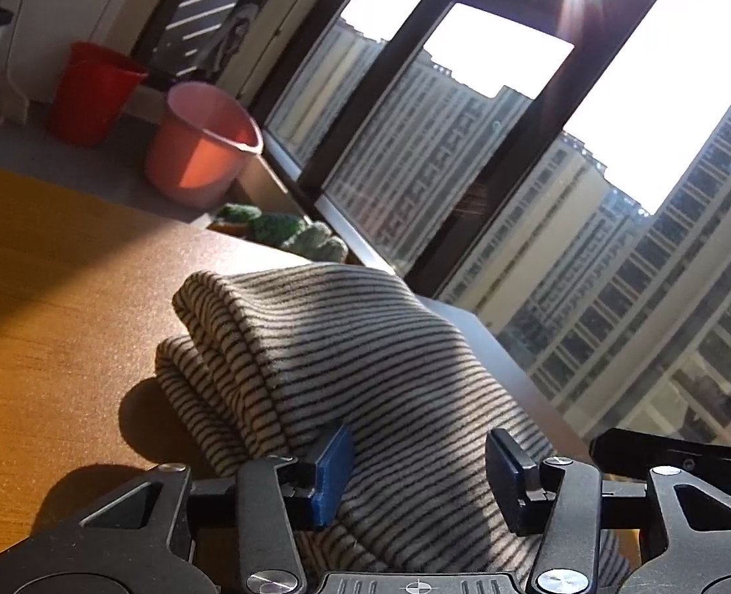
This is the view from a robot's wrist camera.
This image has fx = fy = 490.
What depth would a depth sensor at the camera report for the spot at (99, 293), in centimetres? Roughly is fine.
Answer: 23 cm.
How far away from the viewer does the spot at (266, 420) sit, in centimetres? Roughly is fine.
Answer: 14 cm.
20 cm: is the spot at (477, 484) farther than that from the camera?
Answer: No.
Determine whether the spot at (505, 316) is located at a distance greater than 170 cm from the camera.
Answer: No.
